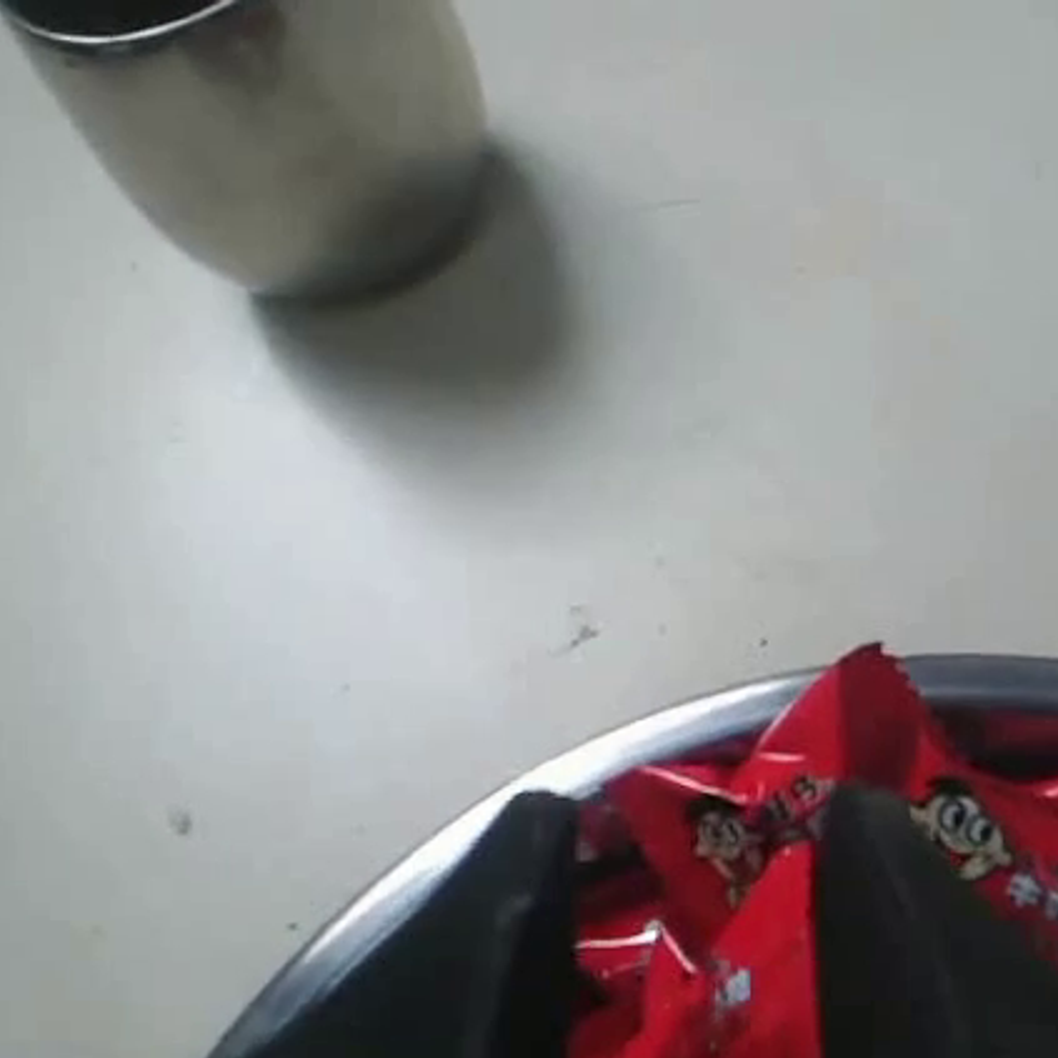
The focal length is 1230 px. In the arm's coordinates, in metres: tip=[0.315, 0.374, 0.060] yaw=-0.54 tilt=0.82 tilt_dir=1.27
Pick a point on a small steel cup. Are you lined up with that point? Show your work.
Small steel cup: pixel (296, 136)
Spot straight below the gripper: (753, 918)
Offset right in the picture ≈ -0.082 m
Offset up in the picture ≈ 0.135 m
Picture right, in the arm's axes = (cos(yaw), sin(yaw)) = (cos(-0.54), sin(-0.54)) = (0.858, -0.514)
Picture up, in the arm's axes = (-sin(yaw), cos(yaw)) = (0.514, 0.858)
Move = offset right × picture right + offset up × picture up = -0.082 × (0.858, -0.514) + 0.135 × (0.514, 0.858) = (-0.001, 0.158) m
New position = tip + move = (0.315, 0.374) + (-0.001, 0.158) = (0.314, 0.532) m
Distance to move = √((-0.001)² + 0.158²) = 0.158 m
Lined up (within 0.02 m)? 0.158 ≥ 0.02, so no
